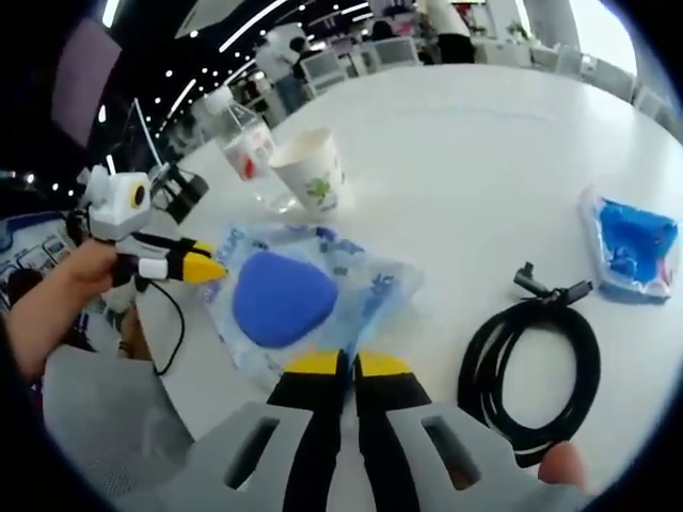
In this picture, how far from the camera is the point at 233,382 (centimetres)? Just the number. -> 15.9
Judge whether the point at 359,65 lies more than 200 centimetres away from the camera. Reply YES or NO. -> YES.
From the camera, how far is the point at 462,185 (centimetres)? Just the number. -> 20.0
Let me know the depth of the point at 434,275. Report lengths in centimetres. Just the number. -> 15.8
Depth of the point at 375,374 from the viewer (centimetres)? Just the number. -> 8.4
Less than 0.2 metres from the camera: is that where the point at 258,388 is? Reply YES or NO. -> YES.
